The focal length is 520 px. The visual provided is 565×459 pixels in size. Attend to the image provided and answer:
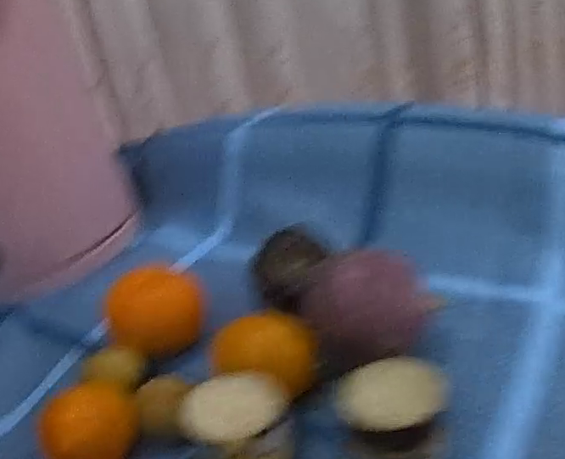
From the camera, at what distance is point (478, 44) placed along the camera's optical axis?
125.7 centimetres

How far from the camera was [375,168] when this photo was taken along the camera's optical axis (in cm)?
30.8

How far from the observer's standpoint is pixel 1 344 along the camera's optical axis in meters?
0.284

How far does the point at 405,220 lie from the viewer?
0.944 feet

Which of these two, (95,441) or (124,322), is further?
(124,322)

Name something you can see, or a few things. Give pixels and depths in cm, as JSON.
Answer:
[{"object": "fruits", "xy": [269, 351], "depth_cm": 19.1}]

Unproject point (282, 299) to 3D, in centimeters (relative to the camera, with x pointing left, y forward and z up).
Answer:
(0.0, 24.2, -3.2)

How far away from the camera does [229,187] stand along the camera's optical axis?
1.180ft

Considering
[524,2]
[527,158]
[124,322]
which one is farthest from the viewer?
[524,2]

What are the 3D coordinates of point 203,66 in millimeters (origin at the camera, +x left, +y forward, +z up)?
(155, 1003, 333)

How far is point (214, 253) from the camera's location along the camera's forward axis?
0.331 m

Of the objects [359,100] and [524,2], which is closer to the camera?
[359,100]

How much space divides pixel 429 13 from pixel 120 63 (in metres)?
0.751

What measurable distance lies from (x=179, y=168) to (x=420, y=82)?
1073mm

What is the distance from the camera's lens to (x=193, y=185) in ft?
1.252

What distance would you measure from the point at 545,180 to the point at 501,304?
3.12 inches

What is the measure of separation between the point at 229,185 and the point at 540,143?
0.668ft

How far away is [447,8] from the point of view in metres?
1.177
